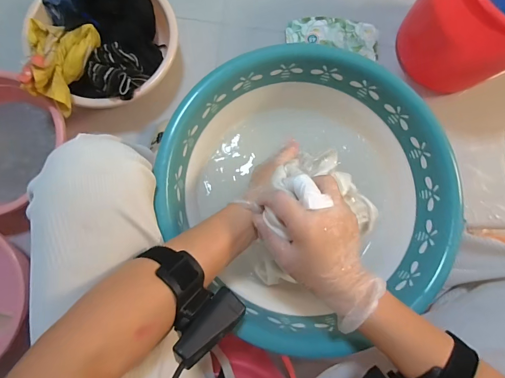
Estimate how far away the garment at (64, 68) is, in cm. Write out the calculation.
Opposite edges: (91, 24), (57, 107)
True size: about 17.6 cm
Size in pixels = sqrt((91 - 57)^2 + (107 - 24)^2) = 90 px
Focal length: about 320 px
Depth = focal length * true size / size in pixels = 320 * 17.6 / 90 = 62.6 cm
